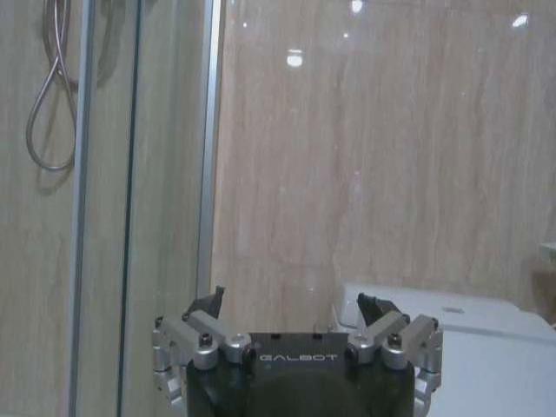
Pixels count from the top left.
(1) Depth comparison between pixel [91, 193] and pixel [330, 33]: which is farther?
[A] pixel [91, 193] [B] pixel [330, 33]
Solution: B
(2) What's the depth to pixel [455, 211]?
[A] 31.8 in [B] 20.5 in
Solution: A
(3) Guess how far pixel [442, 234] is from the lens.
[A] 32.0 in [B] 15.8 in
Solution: A
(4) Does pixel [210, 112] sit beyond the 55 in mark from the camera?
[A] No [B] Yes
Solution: A
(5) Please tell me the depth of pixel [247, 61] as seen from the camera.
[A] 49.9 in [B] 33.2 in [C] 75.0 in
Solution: B
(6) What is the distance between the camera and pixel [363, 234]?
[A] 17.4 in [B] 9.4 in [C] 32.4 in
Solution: C
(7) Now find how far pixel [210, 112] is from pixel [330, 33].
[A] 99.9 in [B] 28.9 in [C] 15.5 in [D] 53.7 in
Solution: C
